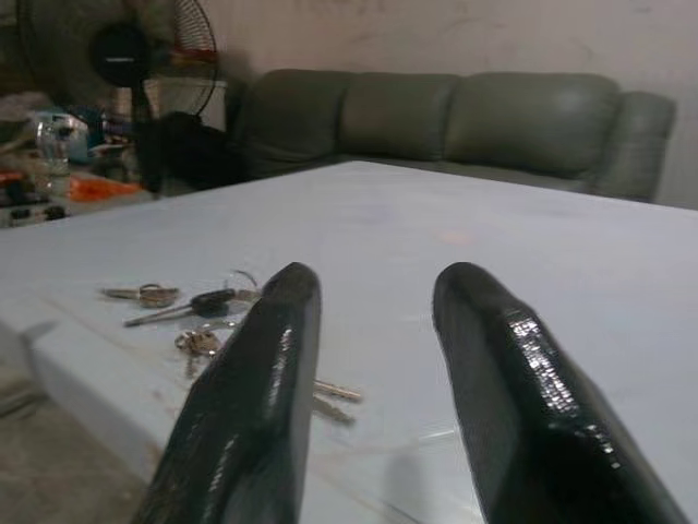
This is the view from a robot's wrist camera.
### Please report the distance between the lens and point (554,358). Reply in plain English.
From the lens, point (554,358) is about 6.4cm away.

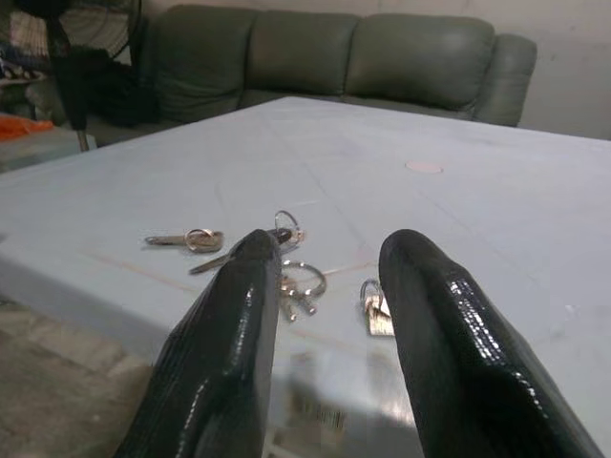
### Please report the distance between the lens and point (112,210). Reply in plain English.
From the lens, point (112,210) is about 34.5cm away.

